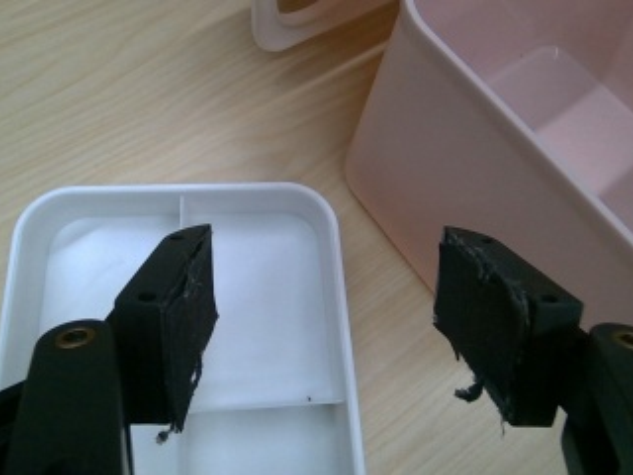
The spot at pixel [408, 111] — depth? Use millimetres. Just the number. 169
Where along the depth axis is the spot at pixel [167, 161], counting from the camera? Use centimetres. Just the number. 24.9
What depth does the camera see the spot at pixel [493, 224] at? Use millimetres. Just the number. 164
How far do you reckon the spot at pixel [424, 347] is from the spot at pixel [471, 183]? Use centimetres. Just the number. 10.7
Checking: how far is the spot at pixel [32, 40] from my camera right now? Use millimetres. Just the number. 264
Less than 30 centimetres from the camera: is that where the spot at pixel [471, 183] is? Yes.
